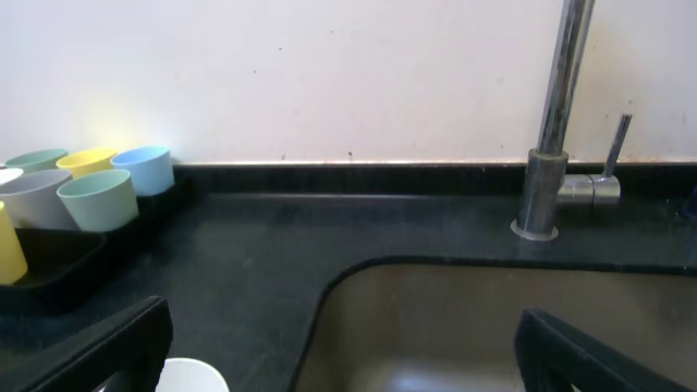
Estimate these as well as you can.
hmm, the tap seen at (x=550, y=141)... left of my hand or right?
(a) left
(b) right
b
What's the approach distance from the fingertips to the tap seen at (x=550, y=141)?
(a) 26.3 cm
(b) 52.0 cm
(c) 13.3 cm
a
